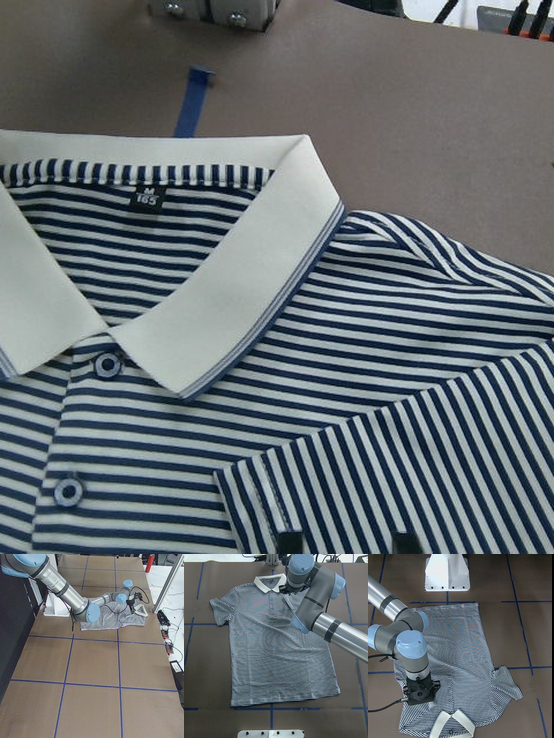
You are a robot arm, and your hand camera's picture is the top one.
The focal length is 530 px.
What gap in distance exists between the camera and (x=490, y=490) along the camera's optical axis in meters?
0.21

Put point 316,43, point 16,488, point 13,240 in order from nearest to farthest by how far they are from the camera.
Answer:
point 16,488 → point 13,240 → point 316,43

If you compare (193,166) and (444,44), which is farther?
(444,44)

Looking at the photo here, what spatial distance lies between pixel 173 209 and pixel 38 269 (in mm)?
63

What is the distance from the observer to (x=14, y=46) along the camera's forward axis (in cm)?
28.0

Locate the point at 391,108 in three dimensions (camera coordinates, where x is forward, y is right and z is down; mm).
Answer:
(274, 60, -87)

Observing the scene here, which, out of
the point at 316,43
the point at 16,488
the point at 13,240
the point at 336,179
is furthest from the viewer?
the point at 316,43

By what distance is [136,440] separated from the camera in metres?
0.22

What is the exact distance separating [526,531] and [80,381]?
0.616 ft

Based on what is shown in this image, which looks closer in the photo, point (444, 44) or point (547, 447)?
point (547, 447)

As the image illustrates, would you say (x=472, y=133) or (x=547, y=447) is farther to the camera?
(x=472, y=133)

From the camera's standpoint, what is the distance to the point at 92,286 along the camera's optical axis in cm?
24.2

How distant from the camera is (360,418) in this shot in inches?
8.71

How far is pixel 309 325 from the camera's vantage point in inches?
9.26

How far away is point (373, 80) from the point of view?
27.9 centimetres

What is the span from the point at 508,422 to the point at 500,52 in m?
0.20

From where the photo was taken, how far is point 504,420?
0.710ft

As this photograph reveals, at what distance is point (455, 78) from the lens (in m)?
0.28

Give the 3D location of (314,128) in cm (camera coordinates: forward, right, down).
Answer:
(27.0, 1.9, -7.5)

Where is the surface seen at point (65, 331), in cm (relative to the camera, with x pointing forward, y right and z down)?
(22.8, -8.8, 2.3)

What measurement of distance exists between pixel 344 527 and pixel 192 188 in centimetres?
15.9

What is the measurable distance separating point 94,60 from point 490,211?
21.5cm

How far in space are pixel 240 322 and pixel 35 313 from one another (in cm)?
8.6
